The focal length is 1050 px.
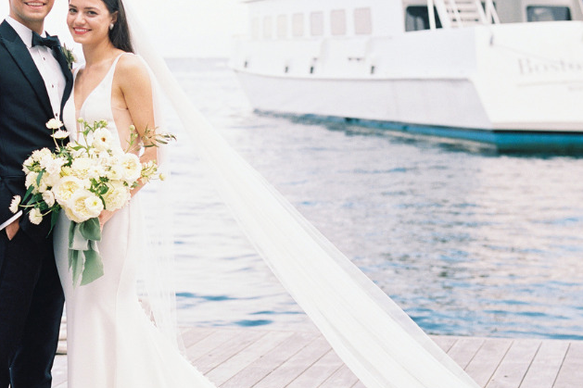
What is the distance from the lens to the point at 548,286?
33.2 feet

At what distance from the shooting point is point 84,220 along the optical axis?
3.20 m

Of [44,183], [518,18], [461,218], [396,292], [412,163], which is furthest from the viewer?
[518,18]

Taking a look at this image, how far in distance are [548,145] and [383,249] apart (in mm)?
9988

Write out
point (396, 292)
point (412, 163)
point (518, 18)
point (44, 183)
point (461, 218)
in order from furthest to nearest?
1. point (518, 18)
2. point (412, 163)
3. point (461, 218)
4. point (396, 292)
5. point (44, 183)

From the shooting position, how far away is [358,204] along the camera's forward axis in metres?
15.8

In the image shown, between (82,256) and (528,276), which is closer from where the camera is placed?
(82,256)

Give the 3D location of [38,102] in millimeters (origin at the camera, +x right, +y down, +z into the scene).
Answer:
(-810, -294, 3331)

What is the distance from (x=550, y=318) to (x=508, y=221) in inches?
199

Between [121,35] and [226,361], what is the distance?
239 cm

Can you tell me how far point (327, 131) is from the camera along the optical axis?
2686 centimetres

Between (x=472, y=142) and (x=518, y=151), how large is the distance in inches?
55.9

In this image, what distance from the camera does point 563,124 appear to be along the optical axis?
67.7 feet

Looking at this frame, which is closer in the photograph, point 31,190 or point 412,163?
point 31,190

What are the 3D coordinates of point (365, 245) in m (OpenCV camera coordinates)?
(0.88, 0.62, 12.53)

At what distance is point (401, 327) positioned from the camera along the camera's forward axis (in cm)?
361

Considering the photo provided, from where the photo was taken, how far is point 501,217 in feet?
46.7

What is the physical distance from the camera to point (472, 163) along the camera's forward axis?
19957 millimetres

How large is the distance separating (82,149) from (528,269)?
8.42 m

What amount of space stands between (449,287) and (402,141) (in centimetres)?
1404

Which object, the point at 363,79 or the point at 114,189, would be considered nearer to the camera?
the point at 114,189

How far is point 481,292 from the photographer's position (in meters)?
9.85

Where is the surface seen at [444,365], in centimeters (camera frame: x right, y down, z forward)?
(53, 59, 363)
